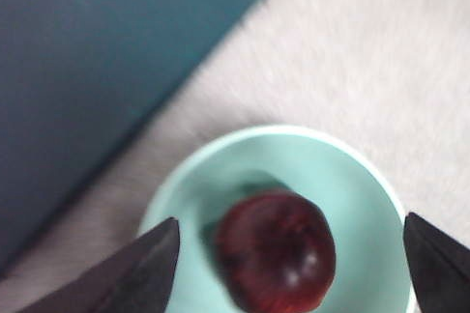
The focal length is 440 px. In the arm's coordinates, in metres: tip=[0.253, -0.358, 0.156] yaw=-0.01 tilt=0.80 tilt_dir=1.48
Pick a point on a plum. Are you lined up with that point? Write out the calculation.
Plum: pixel (275, 255)
Spot straight below the gripper: (282, 262)
Error right in the picture ≈ -0.004 m
Error up in the picture ≈ 0.003 m
Picture right, in the arm's axes = (cos(yaw), sin(yaw)) = (cos(-0.01), sin(-0.01)) = (1.000, -0.010)
Picture up, in the arm's axes = (-sin(yaw), cos(yaw)) = (0.010, 1.000)
Move = error right × picture right + error up × picture up = -0.004 × (1.000, -0.010) + 0.003 × (0.010, 1.000) = (-0.004, 0.003) m
Goal = tip + move = (0.253, -0.358) + (-0.004, 0.003) = (0.249, -0.355) m
Length of the move = √((-0.004)² + 0.003²) = 0.005 m
Lined up (within 0.02 m)? 0.005 < 0.02, so yes
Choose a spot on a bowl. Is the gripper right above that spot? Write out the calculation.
Bowl: pixel (368, 210)
Spot straight below the gripper: (282, 262)
Error right in the picture ≈ 0.045 m
Error up in the picture ≈ 0.029 m
Picture right, in the arm's axes = (cos(yaw), sin(yaw)) = (cos(-0.01), sin(-0.01)) = (1.000, -0.010)
Picture up, in the arm's axes = (-sin(yaw), cos(yaw)) = (0.010, 1.000)
Move = error right × picture right + error up × picture up = 0.045 × (1.000, -0.010) + 0.029 × (0.010, 1.000) = (0.045, 0.029) m
Goal = tip + move = (0.253, -0.358) + (0.045, 0.029) = (0.298, -0.329) m
Length of the move = √(0.045² + 0.029²) = 0.054 m
Lined up (within 0.02 m)? 0.054 ≥ 0.02, so no
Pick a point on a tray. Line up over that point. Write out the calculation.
Tray: pixel (82, 45)
Spot straight below the gripper: (282, 262)
Error right in the picture ≈ -0.120 m
Error up in the picture ≈ 0.131 m
Picture right, in the arm's axes = (cos(yaw), sin(yaw)) = (cos(-0.01), sin(-0.01)) = (1.000, -0.010)
Picture up, in the arm's axes = (-sin(yaw), cos(yaw)) = (0.010, 1.000)
Move = error right × picture right + error up × picture up = -0.120 × (1.000, -0.010) + 0.131 × (0.010, 1.000) = (-0.119, 0.132) m
Goal = tip + move = (0.253, -0.358) + (-0.119, 0.132) = (0.134, -0.226) m
Length of the move = √((-0.119)² + 0.132²) = 0.178 m
Lined up to begin with (within 0.02 m)? 0.178 ≥ 0.02, so no
